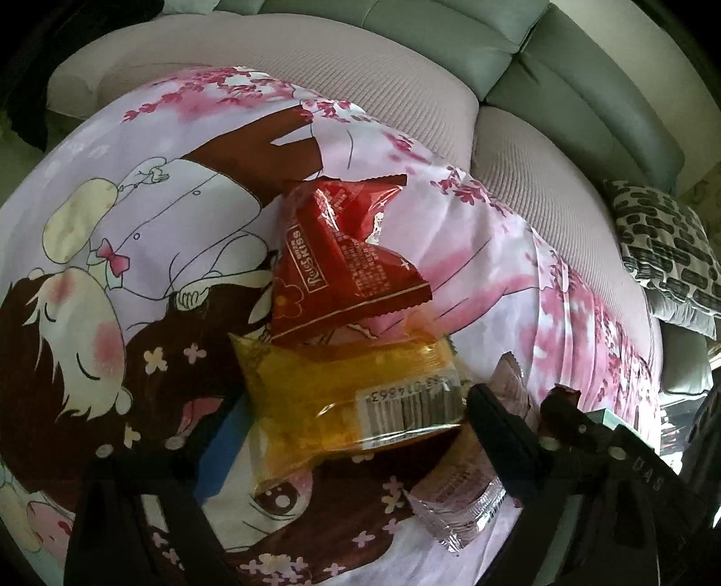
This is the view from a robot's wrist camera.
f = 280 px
The distance between the camera and the pink cartoon-printed cloth at (134, 252) comes out to 10 cm.
Seen from the camera, the yellow packet at (347, 397) lies at a depth of 8 cm.
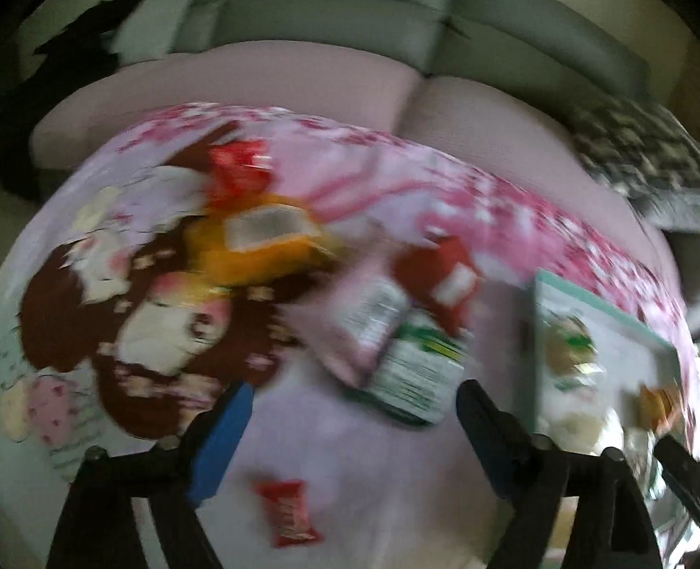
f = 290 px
The distance between the camera and the red box at (442, 274) comes out to 16 cm.
Seen from the camera, the pink pack at (367, 320) lies at a depth of 16 cm.
